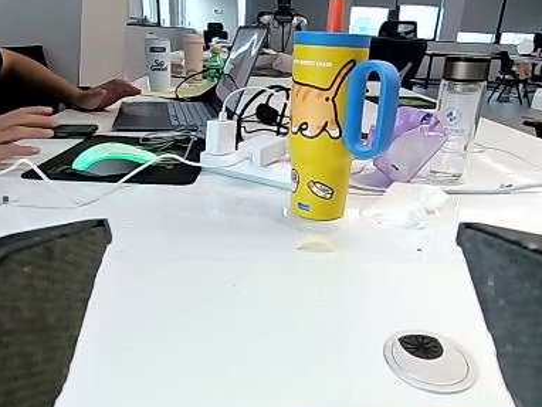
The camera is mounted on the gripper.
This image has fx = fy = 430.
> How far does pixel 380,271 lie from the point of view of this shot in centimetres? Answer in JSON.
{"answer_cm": 39.5}
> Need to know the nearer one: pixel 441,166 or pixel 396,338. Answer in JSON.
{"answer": "pixel 396,338"}
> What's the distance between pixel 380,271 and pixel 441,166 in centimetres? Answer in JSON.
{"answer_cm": 32.7}
